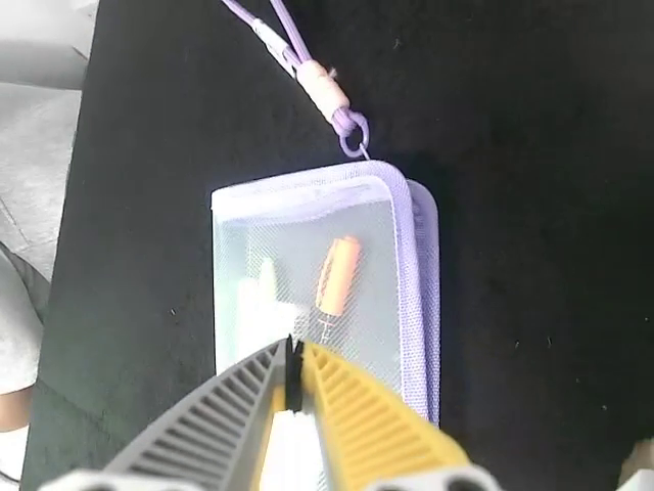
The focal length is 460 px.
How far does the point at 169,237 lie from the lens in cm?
38.0

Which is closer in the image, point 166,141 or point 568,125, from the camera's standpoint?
point 568,125

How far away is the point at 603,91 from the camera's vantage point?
0.182m

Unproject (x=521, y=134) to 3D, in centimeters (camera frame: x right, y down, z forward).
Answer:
(8.9, -4.6, 20.1)

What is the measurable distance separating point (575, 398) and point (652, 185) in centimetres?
8.5

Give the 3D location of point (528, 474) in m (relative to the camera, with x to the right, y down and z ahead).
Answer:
(0.087, 0.096, 0.191)

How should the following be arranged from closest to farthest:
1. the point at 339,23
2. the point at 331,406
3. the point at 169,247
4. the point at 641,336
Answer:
the point at 331,406 < the point at 641,336 < the point at 339,23 < the point at 169,247

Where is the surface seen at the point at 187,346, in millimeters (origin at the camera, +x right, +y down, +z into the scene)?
(-98, 81, 355)

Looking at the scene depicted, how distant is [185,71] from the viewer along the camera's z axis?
0.379 m

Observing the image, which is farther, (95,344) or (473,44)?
(95,344)

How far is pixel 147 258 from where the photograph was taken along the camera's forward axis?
0.400 meters

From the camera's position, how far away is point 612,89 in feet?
0.590

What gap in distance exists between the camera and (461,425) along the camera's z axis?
0.211 meters

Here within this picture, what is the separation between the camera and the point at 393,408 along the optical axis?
0.311ft

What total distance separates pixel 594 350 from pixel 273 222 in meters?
0.182

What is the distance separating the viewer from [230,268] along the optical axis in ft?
1.035

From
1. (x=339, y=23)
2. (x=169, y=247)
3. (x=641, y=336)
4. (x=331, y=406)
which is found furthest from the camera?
(x=169, y=247)

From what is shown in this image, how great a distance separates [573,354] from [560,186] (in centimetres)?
6.7

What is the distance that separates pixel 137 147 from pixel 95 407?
0.249m

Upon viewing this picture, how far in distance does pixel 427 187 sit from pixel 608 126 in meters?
0.078

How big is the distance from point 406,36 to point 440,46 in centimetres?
2.3

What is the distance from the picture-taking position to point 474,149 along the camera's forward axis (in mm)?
214

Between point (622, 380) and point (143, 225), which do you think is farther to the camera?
point (143, 225)
